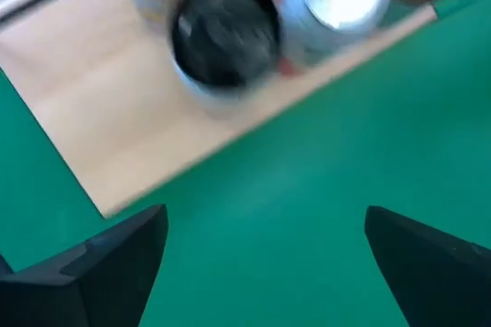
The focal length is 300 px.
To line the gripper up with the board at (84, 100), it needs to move 0.162 metres left.
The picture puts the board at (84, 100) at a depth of 0.282 metres.
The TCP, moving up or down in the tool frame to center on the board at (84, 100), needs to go 0.019 metres up.
